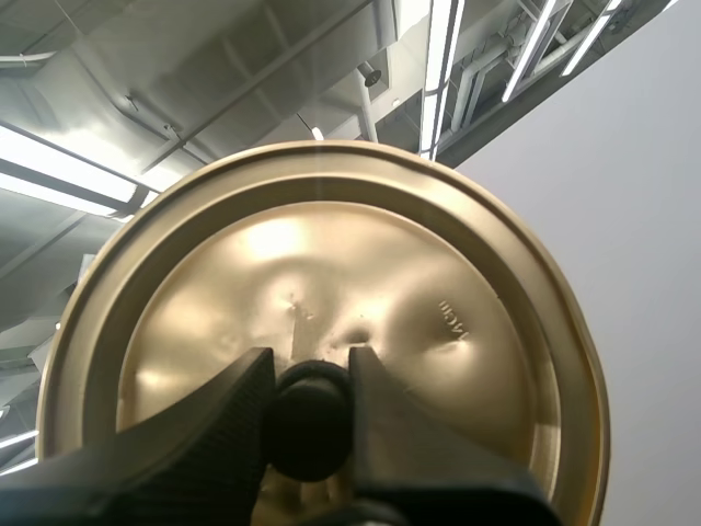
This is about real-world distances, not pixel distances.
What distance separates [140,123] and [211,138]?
200mm

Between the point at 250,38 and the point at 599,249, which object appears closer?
the point at 599,249

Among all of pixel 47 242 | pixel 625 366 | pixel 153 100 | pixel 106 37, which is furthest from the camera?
pixel 47 242

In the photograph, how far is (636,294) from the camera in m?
0.301

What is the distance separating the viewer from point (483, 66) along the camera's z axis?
1.751 metres

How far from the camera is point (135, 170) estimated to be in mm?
1191

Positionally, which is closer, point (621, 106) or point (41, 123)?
point (621, 106)

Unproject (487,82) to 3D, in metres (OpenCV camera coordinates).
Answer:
(0.599, -0.828, 1.958)

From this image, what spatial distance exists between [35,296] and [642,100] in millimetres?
1783

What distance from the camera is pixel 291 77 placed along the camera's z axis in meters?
1.212

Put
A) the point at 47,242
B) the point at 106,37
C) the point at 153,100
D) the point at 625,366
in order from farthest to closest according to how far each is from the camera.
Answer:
the point at 47,242, the point at 153,100, the point at 106,37, the point at 625,366

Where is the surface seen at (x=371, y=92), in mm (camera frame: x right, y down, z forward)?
(51, -639, 1605)

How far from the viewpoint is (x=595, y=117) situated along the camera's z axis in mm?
337

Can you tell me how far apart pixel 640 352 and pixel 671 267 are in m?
0.064

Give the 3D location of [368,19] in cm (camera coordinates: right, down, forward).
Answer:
(2.8, -66.0, 115.1)

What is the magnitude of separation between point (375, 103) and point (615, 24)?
1.116m

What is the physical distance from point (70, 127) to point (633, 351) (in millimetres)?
1218

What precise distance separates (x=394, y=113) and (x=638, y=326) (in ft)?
6.156

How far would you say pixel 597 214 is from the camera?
1.046 feet

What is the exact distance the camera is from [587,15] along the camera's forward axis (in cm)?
199.0

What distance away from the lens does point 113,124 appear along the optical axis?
1.058 m

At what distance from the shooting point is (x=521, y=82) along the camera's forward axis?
6.333 feet

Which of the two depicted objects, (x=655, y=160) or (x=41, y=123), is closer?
(x=655, y=160)
